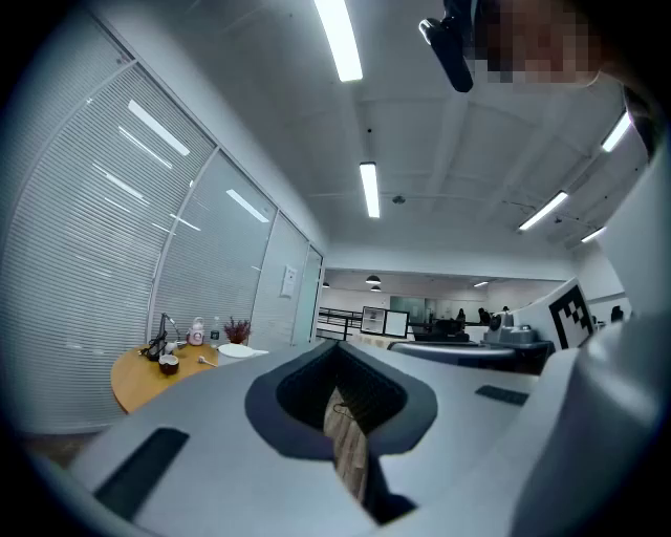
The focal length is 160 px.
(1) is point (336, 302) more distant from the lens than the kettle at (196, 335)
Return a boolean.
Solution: true
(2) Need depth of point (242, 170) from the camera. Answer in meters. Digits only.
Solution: 1.332
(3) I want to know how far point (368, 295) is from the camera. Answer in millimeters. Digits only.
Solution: 5182
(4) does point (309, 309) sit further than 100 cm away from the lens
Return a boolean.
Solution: true
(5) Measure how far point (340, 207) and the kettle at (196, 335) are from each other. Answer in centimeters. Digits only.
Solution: 359.2
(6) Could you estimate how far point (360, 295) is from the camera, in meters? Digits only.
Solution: 5.278
